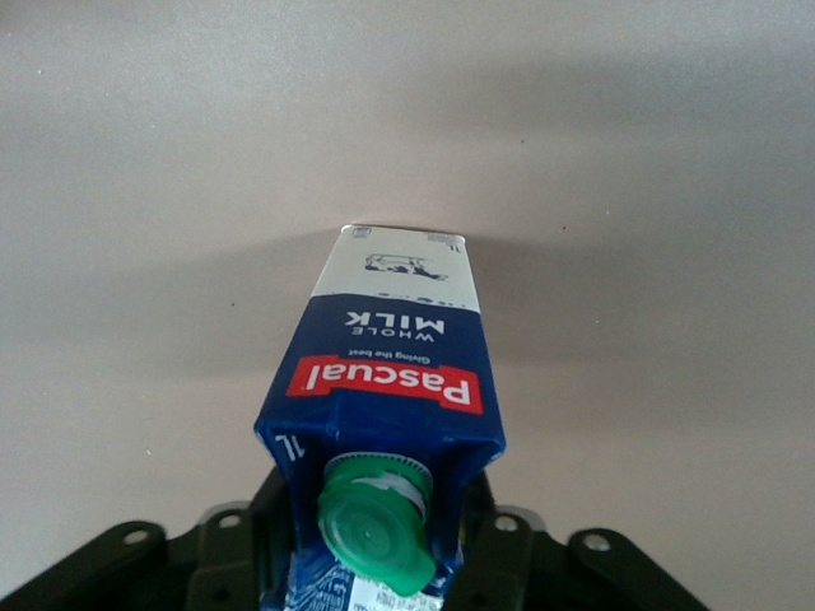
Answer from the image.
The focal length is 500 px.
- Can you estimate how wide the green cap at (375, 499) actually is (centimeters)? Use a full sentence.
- Measured across, the green cap at (375, 499) comes to 2.8 centimeters.
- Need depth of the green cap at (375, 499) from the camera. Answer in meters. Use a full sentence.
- Along the camera's viewing axis, the green cap at (375, 499) is 0.127 meters out.
